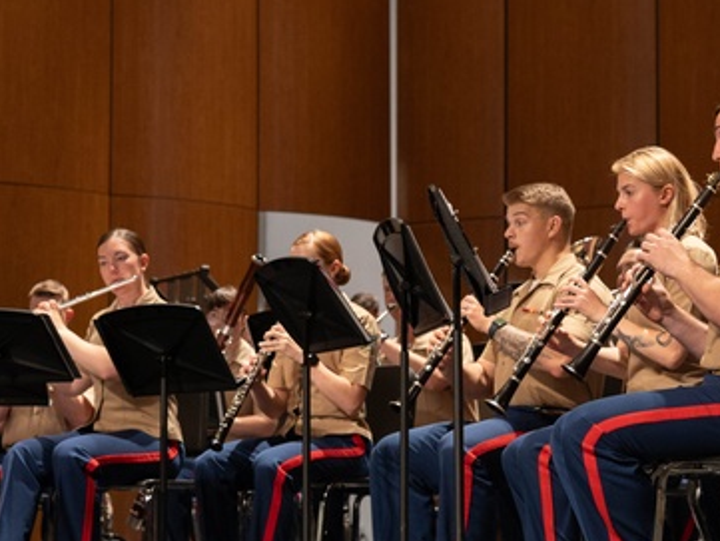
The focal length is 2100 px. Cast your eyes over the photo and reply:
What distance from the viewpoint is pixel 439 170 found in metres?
10.1

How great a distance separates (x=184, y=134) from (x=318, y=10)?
1.05 meters

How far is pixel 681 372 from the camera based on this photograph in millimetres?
4710

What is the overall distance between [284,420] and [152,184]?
284cm

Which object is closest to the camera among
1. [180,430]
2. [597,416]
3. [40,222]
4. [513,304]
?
[597,416]

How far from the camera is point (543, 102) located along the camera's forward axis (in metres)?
9.89

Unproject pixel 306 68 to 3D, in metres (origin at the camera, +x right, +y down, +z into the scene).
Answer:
(-0.25, -0.95, 9.87)

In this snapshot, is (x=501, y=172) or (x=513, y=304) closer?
(x=513, y=304)

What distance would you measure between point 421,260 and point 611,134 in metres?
5.35

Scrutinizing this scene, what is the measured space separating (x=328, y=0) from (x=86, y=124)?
1.56 metres

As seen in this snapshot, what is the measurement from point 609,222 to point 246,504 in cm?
313

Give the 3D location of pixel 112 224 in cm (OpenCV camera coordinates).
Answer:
(-107, -20, 909)

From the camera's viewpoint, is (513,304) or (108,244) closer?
(513,304)

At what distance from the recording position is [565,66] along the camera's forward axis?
32.3 ft

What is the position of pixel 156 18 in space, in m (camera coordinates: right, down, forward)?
(-0.90, -1.12, 9.30)

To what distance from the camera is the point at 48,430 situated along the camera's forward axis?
699 cm

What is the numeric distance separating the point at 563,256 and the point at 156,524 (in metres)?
1.42

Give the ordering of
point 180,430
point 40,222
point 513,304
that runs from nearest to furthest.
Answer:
point 513,304 < point 180,430 < point 40,222

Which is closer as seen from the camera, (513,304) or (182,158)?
(513,304)

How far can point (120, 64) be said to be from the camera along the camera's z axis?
9177 millimetres

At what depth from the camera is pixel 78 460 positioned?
21.1 feet

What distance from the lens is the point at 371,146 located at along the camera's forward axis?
1020 cm

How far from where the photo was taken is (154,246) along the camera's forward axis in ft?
30.1
